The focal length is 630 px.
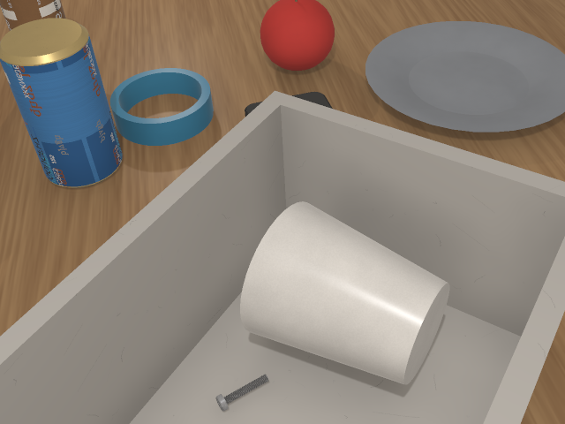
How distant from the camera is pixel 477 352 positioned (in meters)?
0.390

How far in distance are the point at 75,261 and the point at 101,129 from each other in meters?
0.108

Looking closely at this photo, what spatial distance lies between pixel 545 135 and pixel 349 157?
0.251 meters

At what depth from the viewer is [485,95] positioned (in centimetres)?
58.8

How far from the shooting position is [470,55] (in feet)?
2.104

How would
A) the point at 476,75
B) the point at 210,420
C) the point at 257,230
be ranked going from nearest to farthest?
1. the point at 210,420
2. the point at 257,230
3. the point at 476,75

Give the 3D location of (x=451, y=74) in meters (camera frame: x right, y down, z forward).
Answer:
(0.165, -0.134, 0.617)

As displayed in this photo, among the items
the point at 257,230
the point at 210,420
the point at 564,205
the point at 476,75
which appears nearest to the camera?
the point at 564,205

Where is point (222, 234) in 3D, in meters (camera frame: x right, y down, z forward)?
(-0.036, 0.014, 0.383)

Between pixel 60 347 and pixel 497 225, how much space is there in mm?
237

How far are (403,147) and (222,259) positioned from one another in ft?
0.427

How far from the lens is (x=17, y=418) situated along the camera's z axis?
0.921ft

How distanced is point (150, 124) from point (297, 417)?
0.960ft

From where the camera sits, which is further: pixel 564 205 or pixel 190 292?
pixel 190 292

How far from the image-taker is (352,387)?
1.234 feet

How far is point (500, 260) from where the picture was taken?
36.7cm

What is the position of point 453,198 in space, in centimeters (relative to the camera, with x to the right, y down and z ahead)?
(9.7, -0.8, 35.8)

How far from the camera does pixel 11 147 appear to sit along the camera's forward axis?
0.569 m

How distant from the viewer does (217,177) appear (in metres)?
0.355

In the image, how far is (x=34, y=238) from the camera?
48.4cm

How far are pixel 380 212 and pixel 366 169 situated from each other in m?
0.033

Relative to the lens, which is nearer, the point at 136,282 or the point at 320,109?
the point at 136,282
